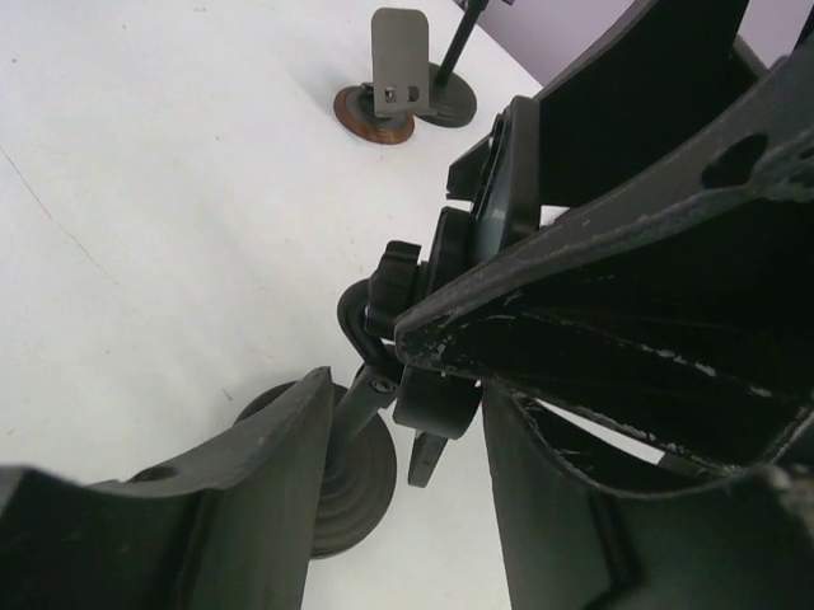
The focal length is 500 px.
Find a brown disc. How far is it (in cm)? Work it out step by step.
Position in the image: (394, 130)
Edges: (334, 98), (408, 138)
Apparent size = √((408 - 334)² + (138 - 98)²) = 84 px
Actual size ≈ 9.1 cm
Depth = focal length × actual size / apparent size = 500 × 9.1 / 84 = 54.2 cm
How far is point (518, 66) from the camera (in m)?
0.76
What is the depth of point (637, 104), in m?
0.15
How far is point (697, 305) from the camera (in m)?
0.10
